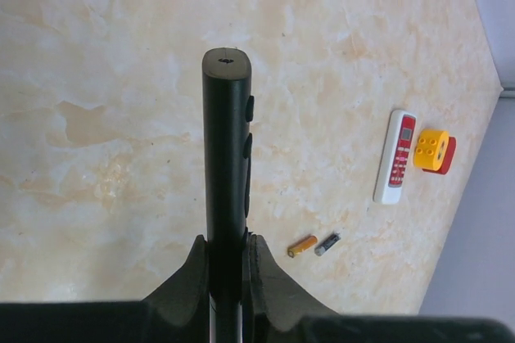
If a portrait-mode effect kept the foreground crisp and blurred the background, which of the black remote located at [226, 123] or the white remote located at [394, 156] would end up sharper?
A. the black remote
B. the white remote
A

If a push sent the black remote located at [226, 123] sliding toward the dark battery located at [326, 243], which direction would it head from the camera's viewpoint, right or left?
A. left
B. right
B

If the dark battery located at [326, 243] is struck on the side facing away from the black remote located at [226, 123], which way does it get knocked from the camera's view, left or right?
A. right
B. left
B

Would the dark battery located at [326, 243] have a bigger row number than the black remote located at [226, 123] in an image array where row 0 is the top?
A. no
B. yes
B

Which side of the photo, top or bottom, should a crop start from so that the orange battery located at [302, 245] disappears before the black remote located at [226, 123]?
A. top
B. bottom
B

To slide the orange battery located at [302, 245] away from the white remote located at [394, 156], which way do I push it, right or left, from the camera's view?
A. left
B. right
A

